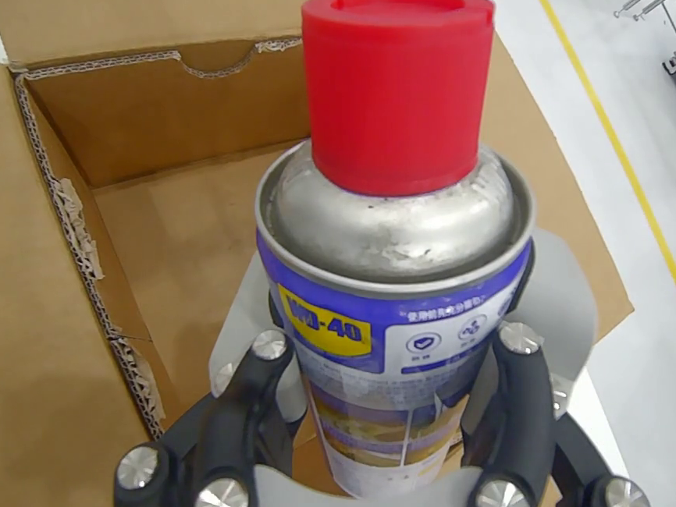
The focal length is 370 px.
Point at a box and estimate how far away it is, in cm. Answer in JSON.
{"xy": [33, 367], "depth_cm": 15.2}
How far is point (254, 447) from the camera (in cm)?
7.2
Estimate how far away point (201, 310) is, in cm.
32.7
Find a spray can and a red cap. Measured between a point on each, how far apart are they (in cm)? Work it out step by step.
Spray can: pixel (393, 230), depth ≈ 7.2 cm
Red cap: pixel (396, 64), depth ≈ 5.9 cm
Offset in the image plane ≈ 2.6 cm
Depth offset = 7.2 − 5.9 = 1.3 cm
Total distance = √(offset in the image plane² + depth offset²) = √(2.6² + 1.3²) = 2.9 cm
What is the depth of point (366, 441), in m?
0.11
